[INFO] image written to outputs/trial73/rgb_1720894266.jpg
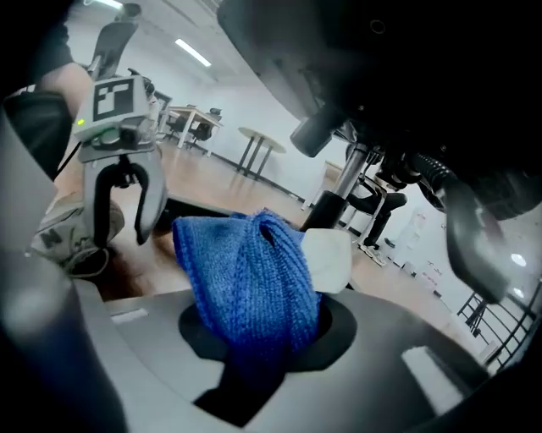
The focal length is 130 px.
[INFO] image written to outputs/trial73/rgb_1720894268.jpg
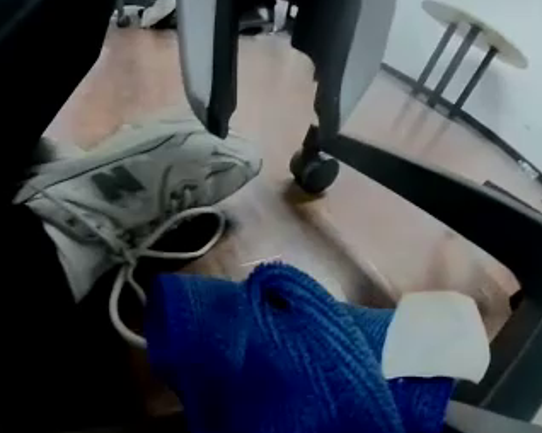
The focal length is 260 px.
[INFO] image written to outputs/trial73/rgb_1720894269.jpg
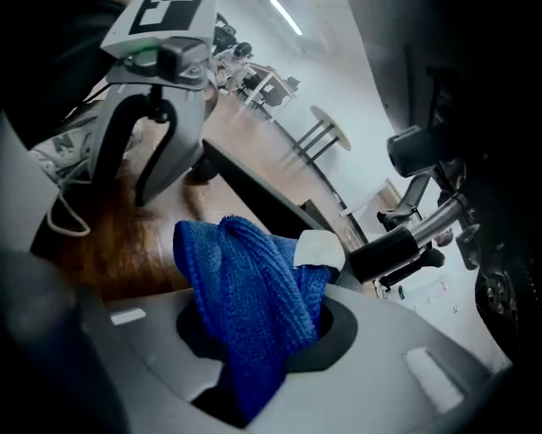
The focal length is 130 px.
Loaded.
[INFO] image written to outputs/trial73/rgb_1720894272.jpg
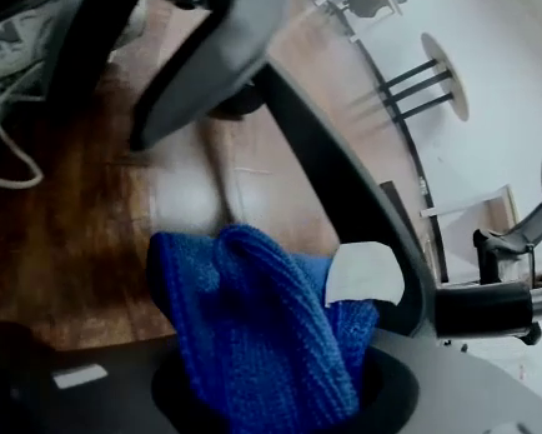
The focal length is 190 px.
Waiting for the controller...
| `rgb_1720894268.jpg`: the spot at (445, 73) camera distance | 5.5 ft. |
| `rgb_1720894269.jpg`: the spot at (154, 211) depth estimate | 0.6 ft. |
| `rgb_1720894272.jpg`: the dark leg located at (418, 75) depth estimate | 4.8 ft. |
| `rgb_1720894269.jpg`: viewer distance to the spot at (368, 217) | 6.4 ft. |
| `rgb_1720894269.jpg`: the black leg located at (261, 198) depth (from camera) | 0.6 ft. |
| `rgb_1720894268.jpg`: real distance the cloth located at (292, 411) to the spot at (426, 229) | 1.4 ft. |
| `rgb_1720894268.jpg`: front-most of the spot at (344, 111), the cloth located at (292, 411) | The cloth located at (292, 411). |
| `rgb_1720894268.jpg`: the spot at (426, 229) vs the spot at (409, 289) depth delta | 0.3 ft. |
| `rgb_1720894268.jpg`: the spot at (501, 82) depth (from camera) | 5.3 ft. |
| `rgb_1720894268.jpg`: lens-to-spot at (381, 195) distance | 1.4 ft. |
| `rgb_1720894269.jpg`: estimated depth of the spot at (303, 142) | 7.3 ft. |
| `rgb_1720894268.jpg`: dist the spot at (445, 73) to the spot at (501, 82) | 2.0 ft. |
